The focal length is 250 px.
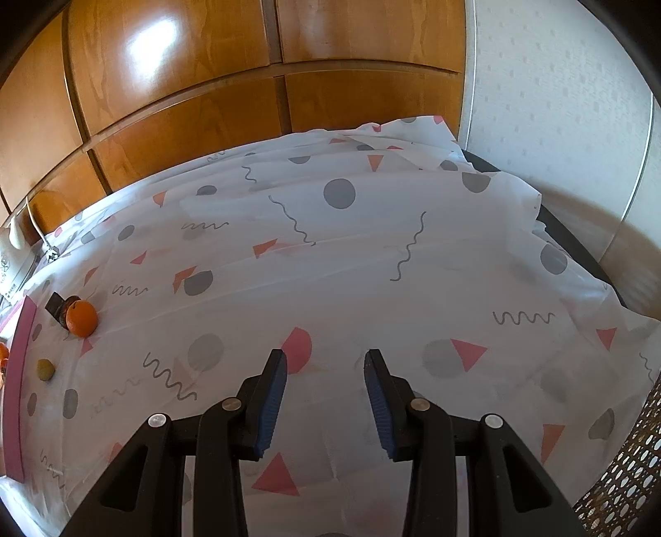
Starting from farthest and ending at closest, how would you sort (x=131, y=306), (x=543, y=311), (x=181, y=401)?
(x=131, y=306), (x=543, y=311), (x=181, y=401)

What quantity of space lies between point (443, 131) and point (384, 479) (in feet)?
1.45

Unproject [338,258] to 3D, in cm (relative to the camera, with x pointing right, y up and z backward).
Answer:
(1.1, 2.5, -21.4)

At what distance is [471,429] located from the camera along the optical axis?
63 mm

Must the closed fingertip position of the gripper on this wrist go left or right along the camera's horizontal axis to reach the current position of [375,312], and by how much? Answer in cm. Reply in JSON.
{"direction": "right", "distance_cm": 3.4}

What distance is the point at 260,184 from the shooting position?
300mm

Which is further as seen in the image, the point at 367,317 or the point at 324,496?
the point at 367,317

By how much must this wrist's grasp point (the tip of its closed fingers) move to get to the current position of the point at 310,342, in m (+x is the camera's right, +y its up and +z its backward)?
(-0.011, 0.001, -0.036)

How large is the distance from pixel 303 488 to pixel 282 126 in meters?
0.49

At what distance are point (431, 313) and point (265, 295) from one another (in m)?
0.13

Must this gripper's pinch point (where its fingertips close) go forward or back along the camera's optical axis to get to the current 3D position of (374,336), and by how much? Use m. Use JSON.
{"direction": "forward", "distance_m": 0.036}

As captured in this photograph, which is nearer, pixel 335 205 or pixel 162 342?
pixel 162 342

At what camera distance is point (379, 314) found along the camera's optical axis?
17.6cm

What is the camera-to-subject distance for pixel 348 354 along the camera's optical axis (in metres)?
0.16

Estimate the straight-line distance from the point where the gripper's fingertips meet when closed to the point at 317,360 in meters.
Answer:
0.03

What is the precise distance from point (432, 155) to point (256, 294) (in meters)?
0.33

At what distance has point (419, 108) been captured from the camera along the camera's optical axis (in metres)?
0.39

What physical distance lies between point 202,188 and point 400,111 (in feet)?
1.28

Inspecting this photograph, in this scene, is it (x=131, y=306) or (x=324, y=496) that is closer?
(x=324, y=496)

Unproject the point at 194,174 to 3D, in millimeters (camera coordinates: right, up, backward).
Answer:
(-218, 191, -352)

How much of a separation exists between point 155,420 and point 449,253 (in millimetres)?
234

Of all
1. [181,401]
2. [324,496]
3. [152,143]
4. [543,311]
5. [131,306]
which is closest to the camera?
[324,496]

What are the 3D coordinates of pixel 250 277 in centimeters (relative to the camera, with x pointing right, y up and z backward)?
(-6.3, 0.9, -20.9)

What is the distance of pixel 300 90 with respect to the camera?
13.29 inches

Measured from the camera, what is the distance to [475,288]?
0.599 feet

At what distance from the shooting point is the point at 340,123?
0.40 m

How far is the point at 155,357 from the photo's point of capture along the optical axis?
0.533ft
